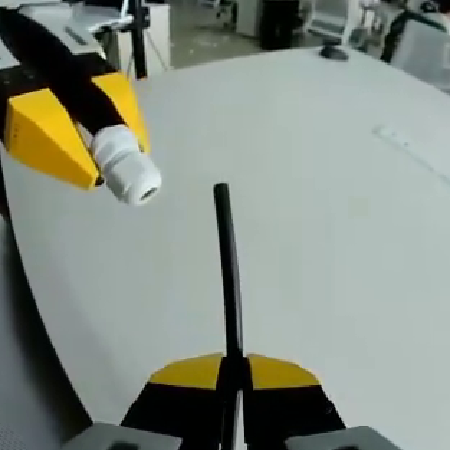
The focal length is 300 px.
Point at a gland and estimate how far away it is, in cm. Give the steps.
Location: (131, 174)
Edges: (102, 178), (142, 151)
Span in pixels = sqrt((142 - 102)^2 + (178 - 151)^2) = 48 px
Physical span ≈ 1.8 cm
Depth = focal length * physical span / span in pixels = 300 * 1.8 / 48 = 11.2 cm
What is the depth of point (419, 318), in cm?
24.6
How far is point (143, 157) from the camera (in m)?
0.11
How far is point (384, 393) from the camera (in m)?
0.20
